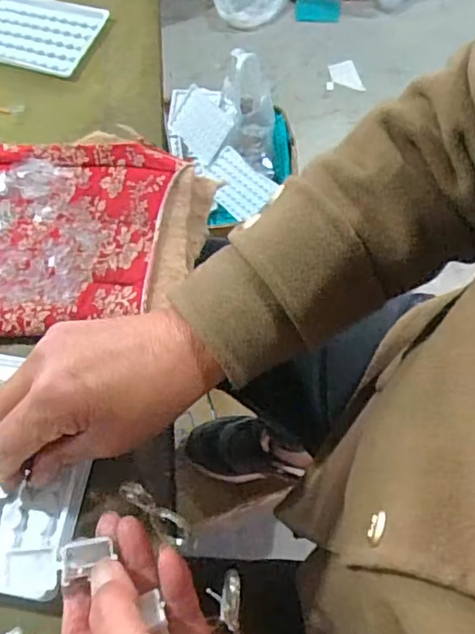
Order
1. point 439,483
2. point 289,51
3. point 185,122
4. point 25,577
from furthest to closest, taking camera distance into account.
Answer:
point 289,51, point 185,122, point 25,577, point 439,483

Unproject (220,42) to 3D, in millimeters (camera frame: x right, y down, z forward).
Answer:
(-49, -767, 1507)

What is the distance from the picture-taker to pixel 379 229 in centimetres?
29.7

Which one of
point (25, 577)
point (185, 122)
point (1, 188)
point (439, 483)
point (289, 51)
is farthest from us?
point (289, 51)

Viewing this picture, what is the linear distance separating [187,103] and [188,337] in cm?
80.8

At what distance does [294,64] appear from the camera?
4.740 feet

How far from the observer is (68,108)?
479mm

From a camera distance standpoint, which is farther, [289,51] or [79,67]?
[289,51]

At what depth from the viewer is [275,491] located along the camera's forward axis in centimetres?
85.9

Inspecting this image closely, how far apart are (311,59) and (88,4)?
3.480 ft

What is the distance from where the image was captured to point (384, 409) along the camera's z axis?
0.280 m

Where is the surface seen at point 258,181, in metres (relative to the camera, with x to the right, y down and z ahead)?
(0.036, -0.234, 0.946)

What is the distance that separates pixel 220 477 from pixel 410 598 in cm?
64.7

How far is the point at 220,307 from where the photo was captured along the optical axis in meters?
0.286

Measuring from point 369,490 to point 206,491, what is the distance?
2.061 feet

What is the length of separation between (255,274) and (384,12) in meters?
1.610

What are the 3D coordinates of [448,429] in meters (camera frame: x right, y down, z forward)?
(0.092, 0.049, 0.248)

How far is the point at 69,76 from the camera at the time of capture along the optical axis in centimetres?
49.6

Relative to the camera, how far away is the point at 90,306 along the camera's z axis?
38.2 centimetres

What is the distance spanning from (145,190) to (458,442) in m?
0.286

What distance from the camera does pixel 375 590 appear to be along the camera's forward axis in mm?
251

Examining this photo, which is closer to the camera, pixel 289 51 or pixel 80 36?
pixel 80 36
